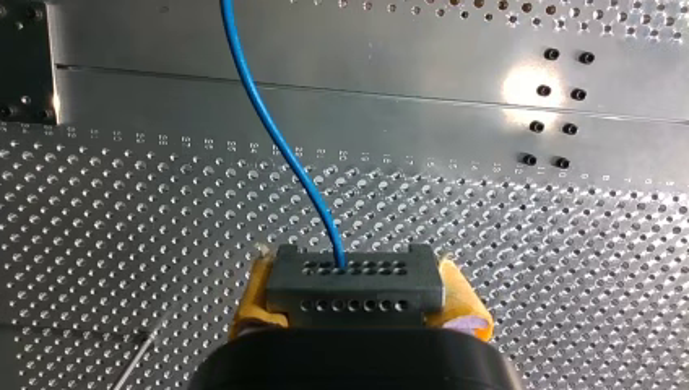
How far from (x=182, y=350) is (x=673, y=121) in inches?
20.08

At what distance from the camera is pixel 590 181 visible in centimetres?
44.7

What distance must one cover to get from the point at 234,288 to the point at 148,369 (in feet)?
0.444

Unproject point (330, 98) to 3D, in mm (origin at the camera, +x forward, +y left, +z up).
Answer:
(423, 14, 95)

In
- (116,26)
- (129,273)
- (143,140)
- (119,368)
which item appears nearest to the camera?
(116,26)

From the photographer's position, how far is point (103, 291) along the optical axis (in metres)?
0.479

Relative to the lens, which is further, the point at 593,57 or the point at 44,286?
the point at 44,286

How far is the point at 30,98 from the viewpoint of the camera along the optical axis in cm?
41.7

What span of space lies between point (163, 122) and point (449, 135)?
251mm

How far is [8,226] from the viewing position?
45.7 cm

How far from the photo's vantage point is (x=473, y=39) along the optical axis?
1.341 feet

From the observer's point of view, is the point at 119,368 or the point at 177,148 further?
the point at 119,368

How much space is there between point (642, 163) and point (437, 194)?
185mm

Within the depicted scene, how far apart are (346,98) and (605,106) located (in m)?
0.224

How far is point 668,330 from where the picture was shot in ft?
1.629

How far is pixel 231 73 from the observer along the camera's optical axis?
416 millimetres

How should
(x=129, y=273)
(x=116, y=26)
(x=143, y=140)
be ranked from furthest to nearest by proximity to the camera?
(x=129, y=273)
(x=143, y=140)
(x=116, y=26)

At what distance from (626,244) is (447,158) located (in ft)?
0.636

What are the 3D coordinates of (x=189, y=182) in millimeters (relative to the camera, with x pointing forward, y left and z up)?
(445, 143, 24)

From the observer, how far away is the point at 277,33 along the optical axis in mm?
406

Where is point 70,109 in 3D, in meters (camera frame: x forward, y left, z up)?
(0.425, 0.239, 0.086)

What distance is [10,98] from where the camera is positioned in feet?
1.369

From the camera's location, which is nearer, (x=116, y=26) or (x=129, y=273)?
(x=116, y=26)
